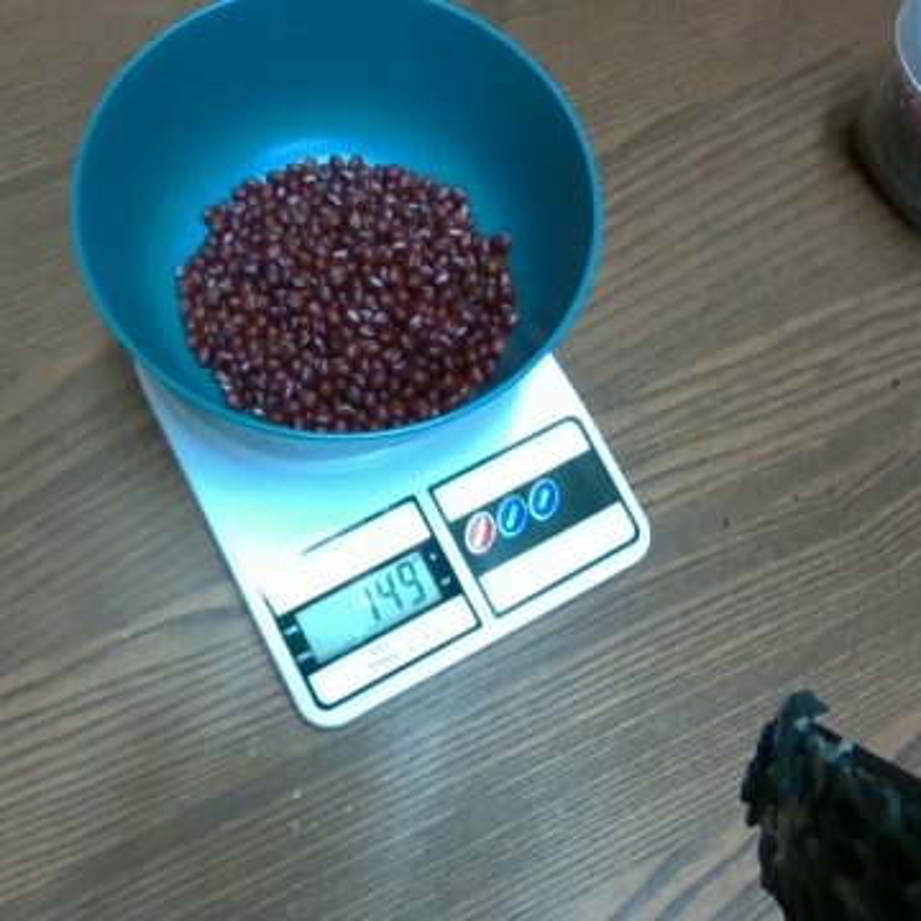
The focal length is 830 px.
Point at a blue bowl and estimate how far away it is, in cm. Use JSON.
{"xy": [333, 211], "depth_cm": 32.3}
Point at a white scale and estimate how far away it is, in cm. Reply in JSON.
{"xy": [443, 553], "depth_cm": 31.9}
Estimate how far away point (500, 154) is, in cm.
31.4
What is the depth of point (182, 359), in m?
0.31
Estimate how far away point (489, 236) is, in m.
0.33
